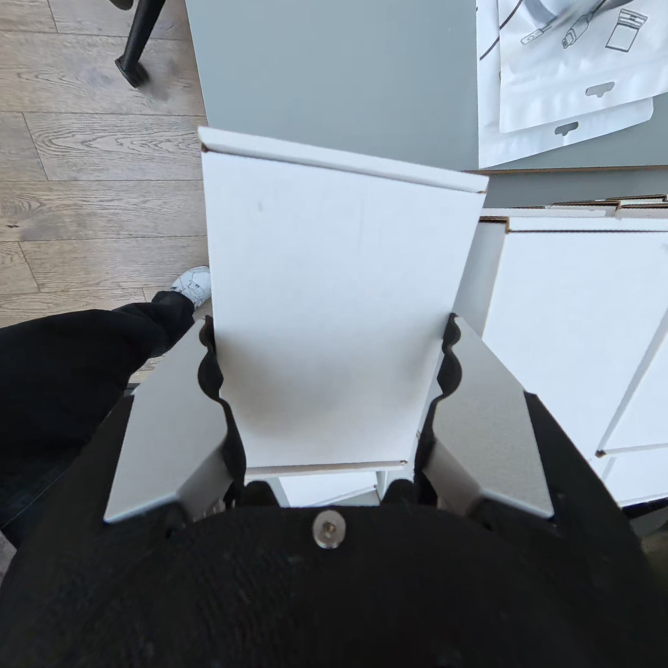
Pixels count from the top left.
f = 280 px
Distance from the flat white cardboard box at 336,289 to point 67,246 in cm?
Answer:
119.7 centimeters
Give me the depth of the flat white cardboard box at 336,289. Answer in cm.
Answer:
11.4 centimeters
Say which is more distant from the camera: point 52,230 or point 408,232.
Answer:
point 52,230
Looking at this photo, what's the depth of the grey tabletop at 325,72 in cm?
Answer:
22.6 centimeters
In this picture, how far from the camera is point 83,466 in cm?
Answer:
6.4 centimeters
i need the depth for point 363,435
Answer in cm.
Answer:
14.8 centimeters
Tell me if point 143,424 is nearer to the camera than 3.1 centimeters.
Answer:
no
